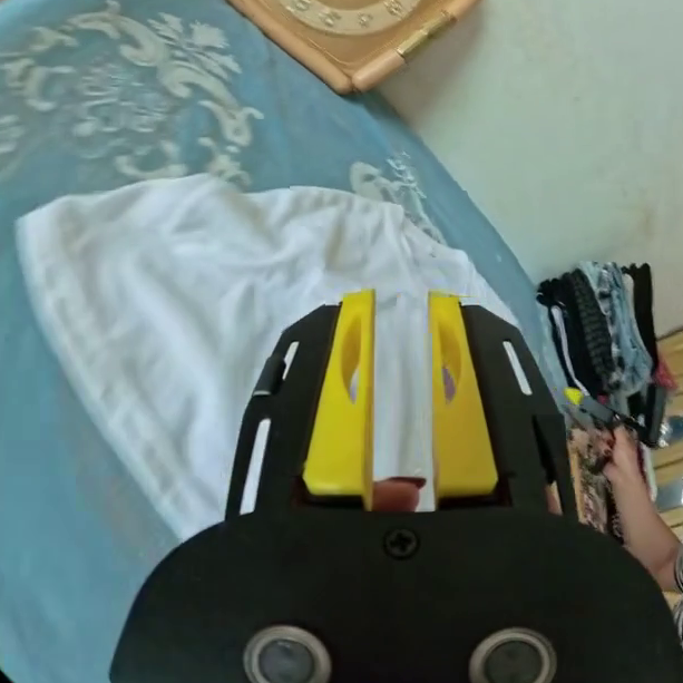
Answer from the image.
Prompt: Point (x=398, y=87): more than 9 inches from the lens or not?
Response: Yes.

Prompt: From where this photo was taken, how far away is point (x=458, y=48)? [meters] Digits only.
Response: 0.438

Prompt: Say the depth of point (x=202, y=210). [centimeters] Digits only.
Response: 21.6

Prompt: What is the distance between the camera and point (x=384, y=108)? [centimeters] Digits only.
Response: 54.8

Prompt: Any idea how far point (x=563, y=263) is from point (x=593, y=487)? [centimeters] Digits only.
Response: 77.6

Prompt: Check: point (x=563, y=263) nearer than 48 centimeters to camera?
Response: No.

